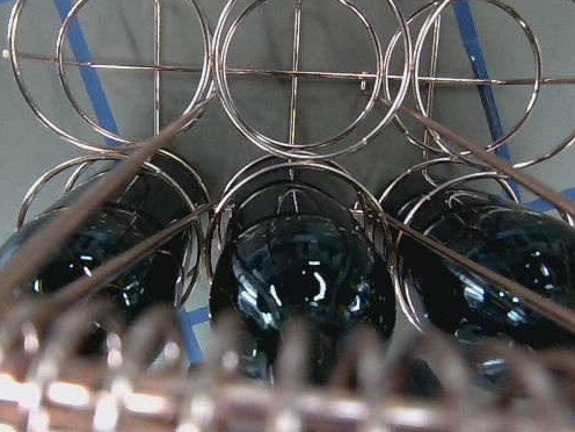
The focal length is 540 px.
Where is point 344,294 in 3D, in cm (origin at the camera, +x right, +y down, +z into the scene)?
(1.9, 2.6, 18.5)

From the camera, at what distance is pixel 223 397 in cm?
11.6

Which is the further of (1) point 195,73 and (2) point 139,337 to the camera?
(1) point 195,73

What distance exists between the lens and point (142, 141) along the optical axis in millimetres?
345

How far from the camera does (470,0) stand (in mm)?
339

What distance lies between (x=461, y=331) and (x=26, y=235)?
0.554 feet

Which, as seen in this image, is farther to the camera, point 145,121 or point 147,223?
point 145,121

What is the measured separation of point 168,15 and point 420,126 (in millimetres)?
174

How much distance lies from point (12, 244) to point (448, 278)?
0.17 meters

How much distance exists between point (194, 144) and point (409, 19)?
158 mm

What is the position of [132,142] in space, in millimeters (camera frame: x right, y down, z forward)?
(-100, -47, 343)

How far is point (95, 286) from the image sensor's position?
181 millimetres

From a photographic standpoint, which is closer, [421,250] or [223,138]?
[421,250]

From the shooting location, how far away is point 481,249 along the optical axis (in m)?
0.21

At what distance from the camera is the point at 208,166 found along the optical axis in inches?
13.86

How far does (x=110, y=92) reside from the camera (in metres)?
0.34

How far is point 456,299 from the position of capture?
0.696 ft

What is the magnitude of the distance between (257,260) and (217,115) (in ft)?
0.57

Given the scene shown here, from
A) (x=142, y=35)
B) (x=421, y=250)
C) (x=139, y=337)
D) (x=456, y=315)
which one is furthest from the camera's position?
(x=142, y=35)

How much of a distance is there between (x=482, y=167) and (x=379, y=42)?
10.3cm

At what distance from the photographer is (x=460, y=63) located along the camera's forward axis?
346 millimetres

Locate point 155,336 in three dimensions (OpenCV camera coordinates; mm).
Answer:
(-49, 44, 199)

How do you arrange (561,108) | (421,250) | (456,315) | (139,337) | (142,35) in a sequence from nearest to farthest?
(139,337) < (456,315) < (421,250) < (142,35) < (561,108)
